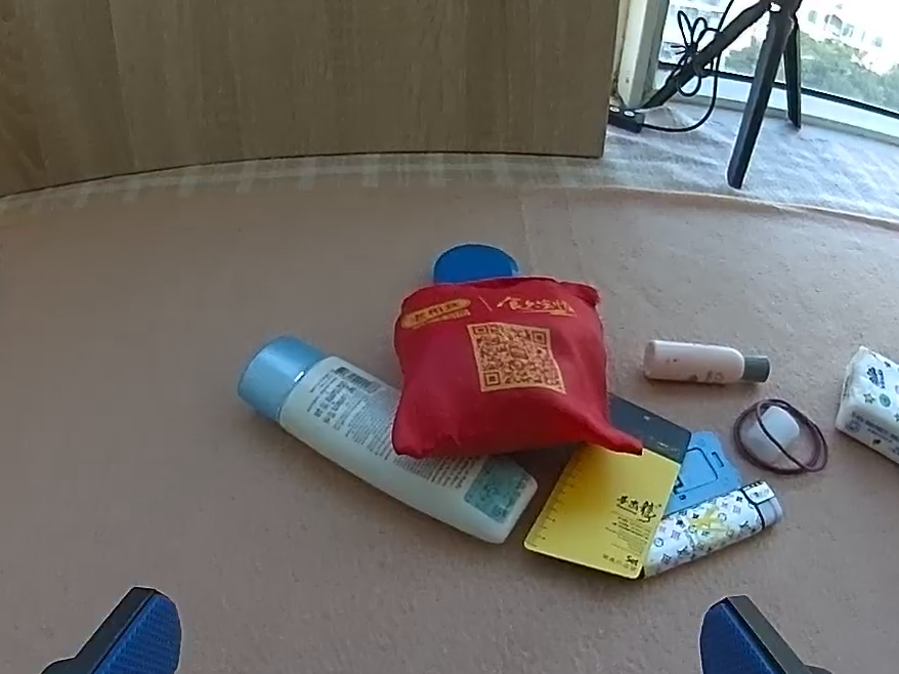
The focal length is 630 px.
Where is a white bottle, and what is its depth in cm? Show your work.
Position in the image: (333, 406)
Opposite edges: (252, 358), (519, 518)
Size in pixels = sqrt((519 - 252)**2 + (518 - 358)**2) = 311 px
Actual size ~ 14.5 cm
Distance from the camera = focal length * actual size / size in pixels = 630 * 14.5 / 311 = 29.4 cm
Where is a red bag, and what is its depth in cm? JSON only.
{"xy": [503, 364], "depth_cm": 25.4}
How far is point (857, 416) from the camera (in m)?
0.291
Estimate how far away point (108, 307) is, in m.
0.359
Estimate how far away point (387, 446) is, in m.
0.271
